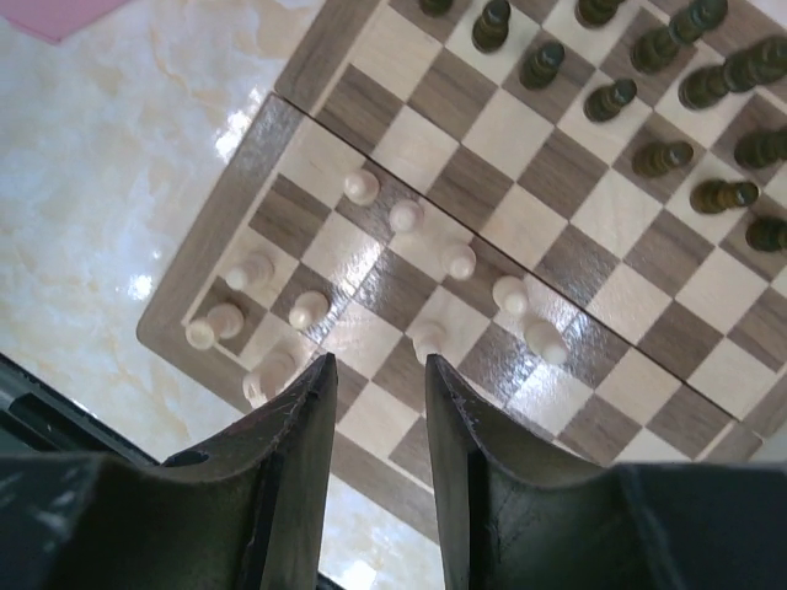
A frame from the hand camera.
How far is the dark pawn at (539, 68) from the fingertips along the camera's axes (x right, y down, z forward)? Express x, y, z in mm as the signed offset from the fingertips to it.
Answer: [62, -113, 42]
